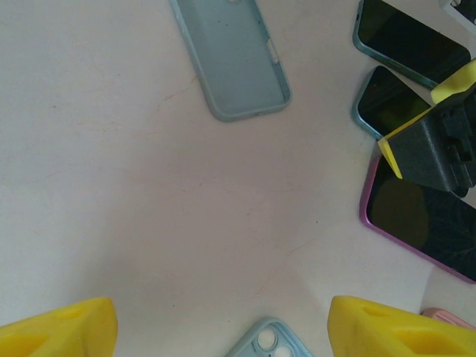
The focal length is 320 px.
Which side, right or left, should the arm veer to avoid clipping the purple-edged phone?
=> left
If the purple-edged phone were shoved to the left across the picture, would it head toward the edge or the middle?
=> the middle
